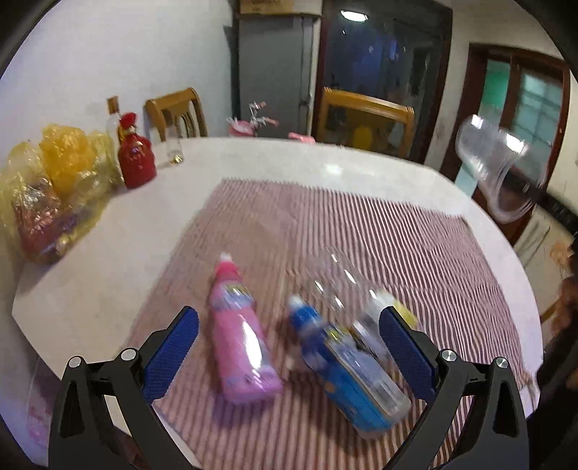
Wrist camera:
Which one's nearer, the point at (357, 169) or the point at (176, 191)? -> The point at (176, 191) is closer to the camera.
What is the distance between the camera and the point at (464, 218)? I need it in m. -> 0.451 m from the camera.
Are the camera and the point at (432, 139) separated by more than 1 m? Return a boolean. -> True
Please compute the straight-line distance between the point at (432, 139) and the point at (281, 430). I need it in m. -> My estimate is 3.089 m.
